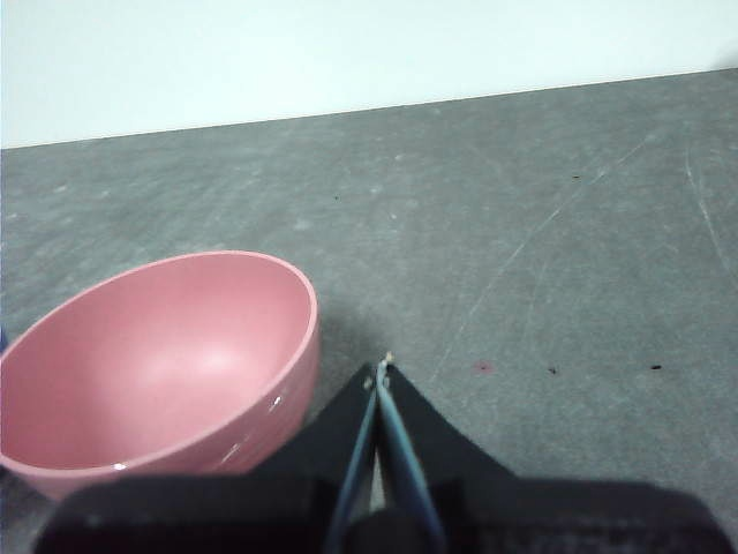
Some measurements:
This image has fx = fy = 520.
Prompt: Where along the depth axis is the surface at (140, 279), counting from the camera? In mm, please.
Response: About 274 millimeters

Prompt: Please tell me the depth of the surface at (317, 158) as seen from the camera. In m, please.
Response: About 0.601 meters

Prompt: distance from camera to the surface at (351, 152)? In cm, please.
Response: About 60.4 centimeters

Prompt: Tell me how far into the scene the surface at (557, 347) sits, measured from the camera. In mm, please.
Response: About 299 millimeters

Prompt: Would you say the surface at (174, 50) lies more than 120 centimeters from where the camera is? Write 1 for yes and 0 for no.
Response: 0

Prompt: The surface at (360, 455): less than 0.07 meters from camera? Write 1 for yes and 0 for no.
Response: 0

